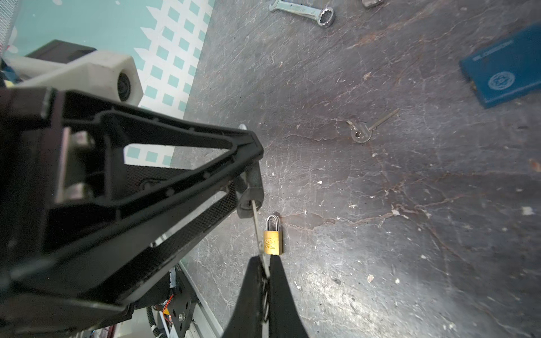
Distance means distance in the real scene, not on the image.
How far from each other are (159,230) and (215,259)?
0.920 feet

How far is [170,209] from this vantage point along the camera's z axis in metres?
0.063

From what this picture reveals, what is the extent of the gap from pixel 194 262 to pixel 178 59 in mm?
580

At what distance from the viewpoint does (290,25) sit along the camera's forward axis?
0.299m

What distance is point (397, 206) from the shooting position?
152 millimetres

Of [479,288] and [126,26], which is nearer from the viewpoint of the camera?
[479,288]

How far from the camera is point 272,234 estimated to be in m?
0.224

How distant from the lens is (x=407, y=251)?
0.142 m

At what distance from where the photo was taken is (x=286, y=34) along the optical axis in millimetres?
299

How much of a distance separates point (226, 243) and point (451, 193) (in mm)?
270

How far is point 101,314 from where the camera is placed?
0.235 ft

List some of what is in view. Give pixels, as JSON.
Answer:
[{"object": "key", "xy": [256, 225]}]

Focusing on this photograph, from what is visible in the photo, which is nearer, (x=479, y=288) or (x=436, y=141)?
(x=479, y=288)

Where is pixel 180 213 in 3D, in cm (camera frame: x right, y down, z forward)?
(-3.1, 1.7, 6.8)

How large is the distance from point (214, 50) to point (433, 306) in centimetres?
58.3

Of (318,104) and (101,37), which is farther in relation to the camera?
(101,37)

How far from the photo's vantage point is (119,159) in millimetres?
76

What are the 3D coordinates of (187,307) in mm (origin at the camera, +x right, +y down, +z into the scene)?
(-135, 234, 326)
